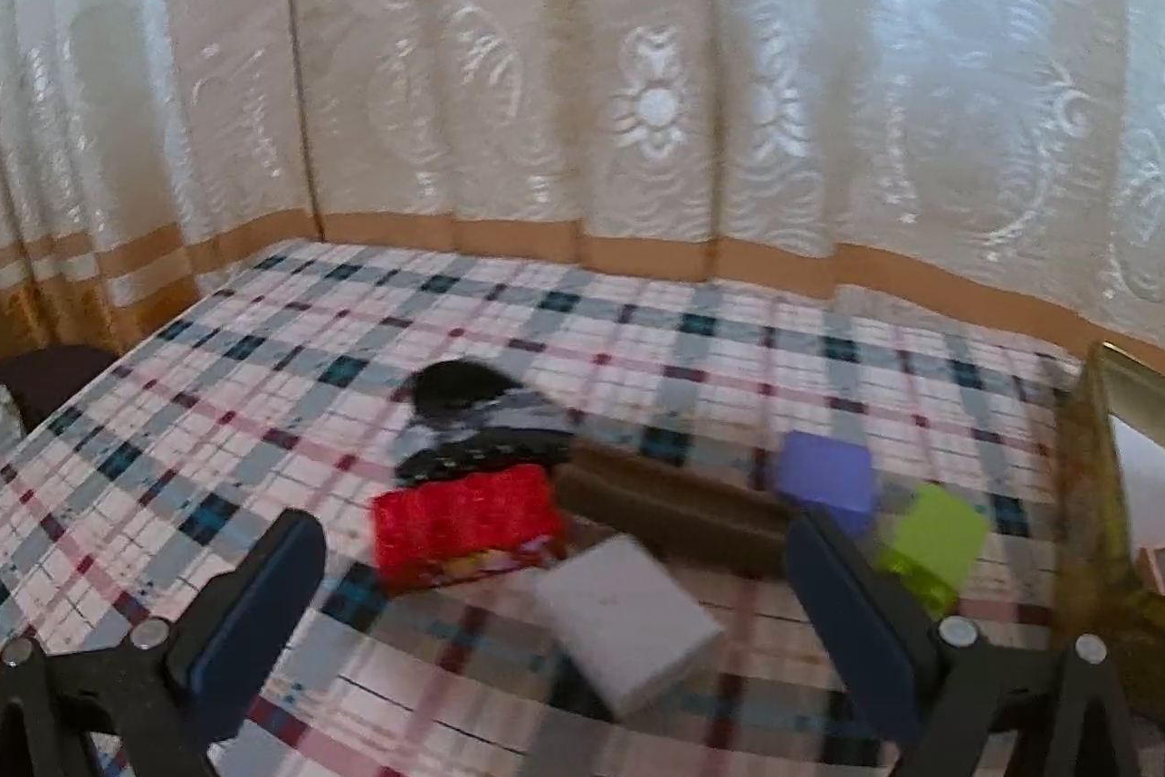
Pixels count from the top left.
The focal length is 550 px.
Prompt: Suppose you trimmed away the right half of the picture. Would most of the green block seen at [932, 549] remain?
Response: no

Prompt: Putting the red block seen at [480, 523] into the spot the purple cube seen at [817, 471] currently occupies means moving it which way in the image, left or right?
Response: right

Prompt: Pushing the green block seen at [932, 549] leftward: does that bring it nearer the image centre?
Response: yes

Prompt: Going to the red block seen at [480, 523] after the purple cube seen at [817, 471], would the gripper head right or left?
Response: left

